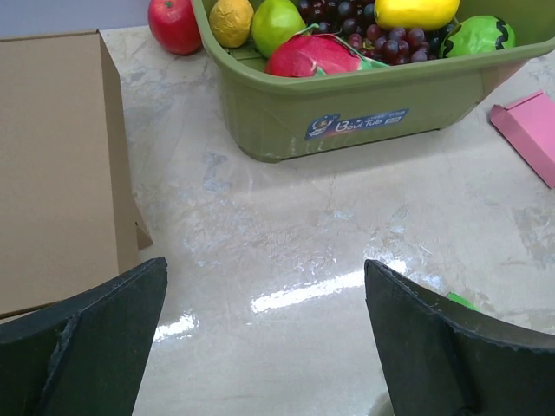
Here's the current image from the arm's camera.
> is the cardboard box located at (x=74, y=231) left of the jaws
Yep.
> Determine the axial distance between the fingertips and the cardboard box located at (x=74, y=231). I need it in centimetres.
Estimated 7.4 centimetres.
